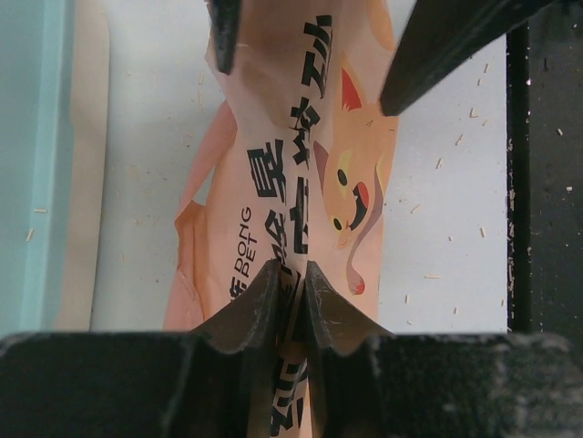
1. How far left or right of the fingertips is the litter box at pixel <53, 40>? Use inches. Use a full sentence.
Centering the tool tip on the litter box at pixel <53, 40> calls for a sideways translation of 5.7 in left.
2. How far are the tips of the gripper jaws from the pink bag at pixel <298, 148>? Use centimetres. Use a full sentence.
Measured at the fingertips, my distance to the pink bag at pixel <298, 148> is 5.0 cm.
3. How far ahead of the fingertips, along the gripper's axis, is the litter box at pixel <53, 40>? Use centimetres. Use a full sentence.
Along the gripper's pointing direction, the litter box at pixel <53, 40> lies ahead of the fingertips by 14.1 cm.
